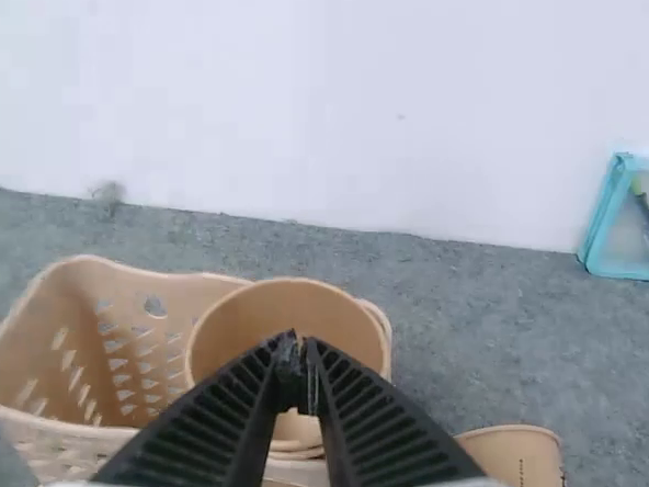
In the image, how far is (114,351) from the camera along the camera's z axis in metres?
0.282

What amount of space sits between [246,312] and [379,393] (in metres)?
0.137

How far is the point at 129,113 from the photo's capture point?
491mm

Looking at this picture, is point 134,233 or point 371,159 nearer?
point 134,233

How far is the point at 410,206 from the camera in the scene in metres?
0.525

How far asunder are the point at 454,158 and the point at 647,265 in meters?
0.217

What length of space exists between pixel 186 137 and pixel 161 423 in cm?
44.7

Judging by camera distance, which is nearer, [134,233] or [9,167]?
[134,233]

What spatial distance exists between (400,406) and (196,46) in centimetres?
41.7

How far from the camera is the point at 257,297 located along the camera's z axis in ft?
0.758

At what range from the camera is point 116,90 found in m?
0.481

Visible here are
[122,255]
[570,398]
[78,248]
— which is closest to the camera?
[570,398]

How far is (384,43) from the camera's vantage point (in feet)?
1.381

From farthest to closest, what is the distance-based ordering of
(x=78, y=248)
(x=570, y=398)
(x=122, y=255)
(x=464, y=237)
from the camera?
(x=464, y=237), (x=78, y=248), (x=122, y=255), (x=570, y=398)

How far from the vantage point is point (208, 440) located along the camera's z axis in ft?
0.293

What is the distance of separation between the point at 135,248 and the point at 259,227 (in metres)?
0.109

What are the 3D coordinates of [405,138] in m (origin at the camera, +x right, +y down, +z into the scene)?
(0.078, -0.101, 0.476)

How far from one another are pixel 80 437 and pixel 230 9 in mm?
348

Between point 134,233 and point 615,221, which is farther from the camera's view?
point 615,221

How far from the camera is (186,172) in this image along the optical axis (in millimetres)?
529

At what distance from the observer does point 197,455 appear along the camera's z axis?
0.277ft

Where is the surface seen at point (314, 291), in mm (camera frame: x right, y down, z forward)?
(-5, 22, 229)

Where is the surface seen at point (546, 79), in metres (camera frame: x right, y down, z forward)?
(0.196, -0.145, 0.434)
